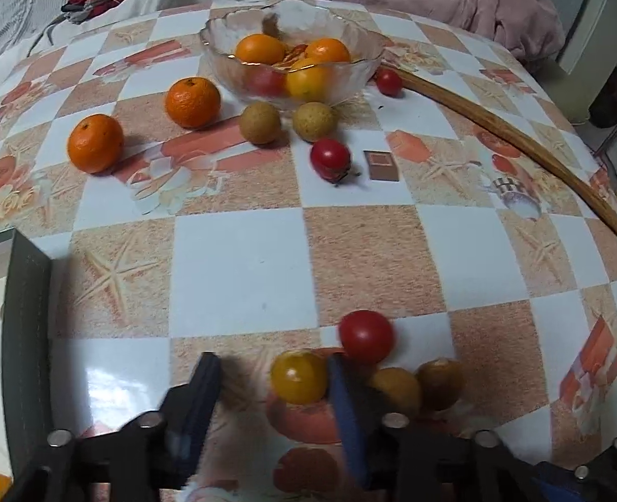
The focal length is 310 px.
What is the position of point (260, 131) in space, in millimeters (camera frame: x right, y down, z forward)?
(-26, -69, 169)

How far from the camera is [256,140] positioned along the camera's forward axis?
0.569ft

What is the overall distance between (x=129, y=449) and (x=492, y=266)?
7.42 inches

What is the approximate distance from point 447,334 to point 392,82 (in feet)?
0.62

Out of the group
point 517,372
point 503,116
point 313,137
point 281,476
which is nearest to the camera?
point 281,476

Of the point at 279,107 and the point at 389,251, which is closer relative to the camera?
the point at 389,251

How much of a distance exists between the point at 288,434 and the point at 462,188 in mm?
177

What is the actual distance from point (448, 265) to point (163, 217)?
15.3 centimetres

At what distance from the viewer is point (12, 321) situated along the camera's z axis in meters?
0.09

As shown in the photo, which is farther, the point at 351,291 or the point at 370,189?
the point at 370,189

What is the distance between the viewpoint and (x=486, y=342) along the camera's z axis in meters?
0.14

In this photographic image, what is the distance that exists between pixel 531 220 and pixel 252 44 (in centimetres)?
23.7

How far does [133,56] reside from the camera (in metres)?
0.24

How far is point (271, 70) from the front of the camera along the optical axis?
0.15 metres

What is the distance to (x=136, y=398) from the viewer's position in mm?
107

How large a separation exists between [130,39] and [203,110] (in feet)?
0.74

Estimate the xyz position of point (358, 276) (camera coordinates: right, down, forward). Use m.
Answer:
(0.024, 0.012, 0.147)

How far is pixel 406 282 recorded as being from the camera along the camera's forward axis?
14.8 centimetres

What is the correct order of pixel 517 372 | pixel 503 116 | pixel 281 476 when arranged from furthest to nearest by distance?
pixel 503 116, pixel 517 372, pixel 281 476

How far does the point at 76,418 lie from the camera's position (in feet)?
0.32

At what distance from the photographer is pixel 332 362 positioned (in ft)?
0.36

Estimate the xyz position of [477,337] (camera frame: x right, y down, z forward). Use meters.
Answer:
(0.088, 0.041, 0.139)

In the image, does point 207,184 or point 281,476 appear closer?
point 281,476
